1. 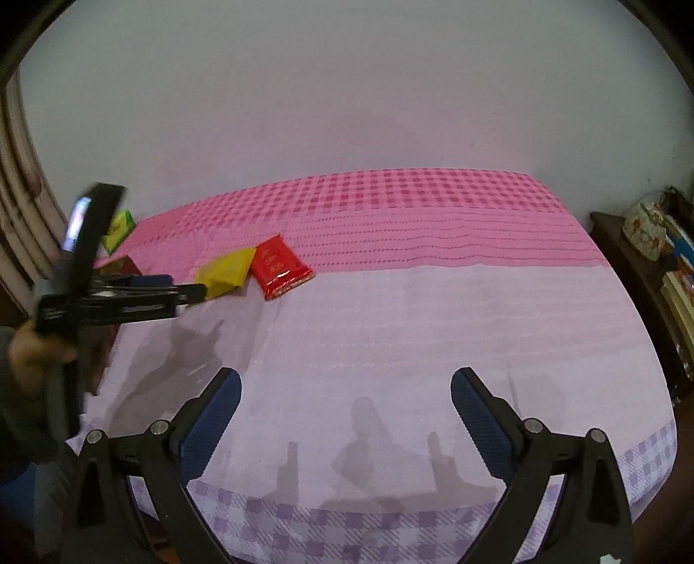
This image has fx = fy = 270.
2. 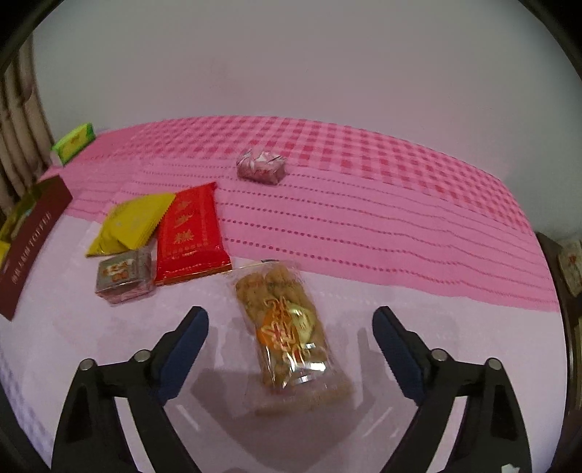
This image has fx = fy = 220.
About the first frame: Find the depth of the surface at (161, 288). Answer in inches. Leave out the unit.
6.6
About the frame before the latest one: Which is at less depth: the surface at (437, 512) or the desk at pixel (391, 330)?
surface at (437, 512)
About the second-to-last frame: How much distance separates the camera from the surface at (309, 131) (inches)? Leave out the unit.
17.2
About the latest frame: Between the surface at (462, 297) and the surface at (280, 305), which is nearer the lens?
surface at (280, 305)
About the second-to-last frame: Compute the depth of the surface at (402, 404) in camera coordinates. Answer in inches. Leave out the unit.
7.6
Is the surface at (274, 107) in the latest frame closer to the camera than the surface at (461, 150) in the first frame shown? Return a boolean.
true
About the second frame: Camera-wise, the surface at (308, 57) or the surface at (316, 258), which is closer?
surface at (316, 258)
